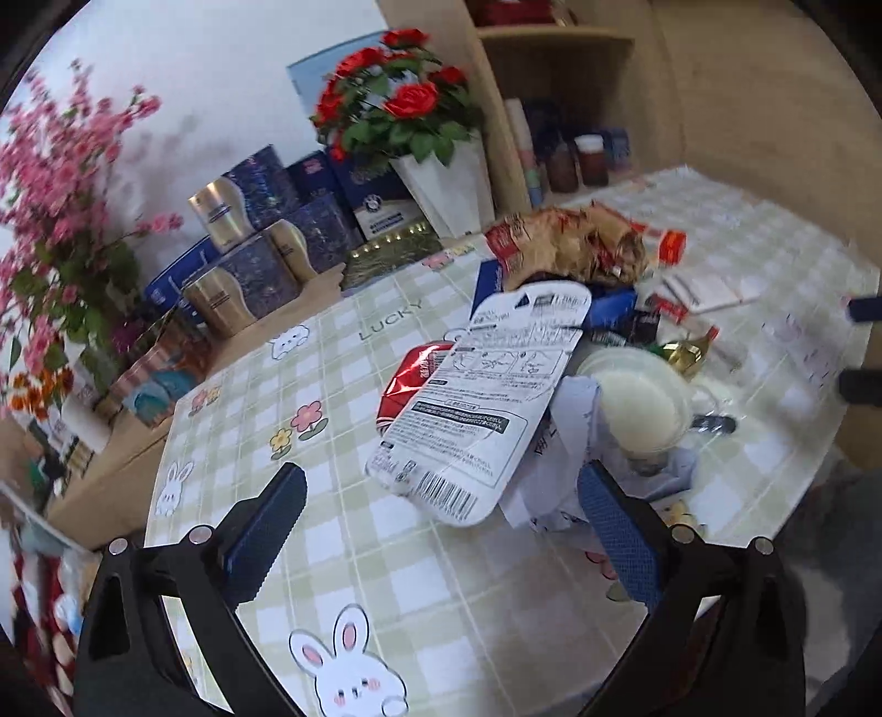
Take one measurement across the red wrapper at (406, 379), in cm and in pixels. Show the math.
Actual size: about 7.7 cm
Opposite edges: (376, 416), (437, 341)
Size in pixels = sqrt((437 - 376)^2 + (416 - 341)^2) = 97 px
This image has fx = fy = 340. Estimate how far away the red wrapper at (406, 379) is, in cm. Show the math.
Distance = focal length * actual size / size in pixels = 340 * 7.7 / 97 = 27.0 cm
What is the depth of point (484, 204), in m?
0.582
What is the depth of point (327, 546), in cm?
23.1
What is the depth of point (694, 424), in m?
0.198
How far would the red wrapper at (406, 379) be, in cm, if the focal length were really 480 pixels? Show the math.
Distance = focal length * actual size / size in pixels = 480 * 7.7 / 97 = 38.1 cm
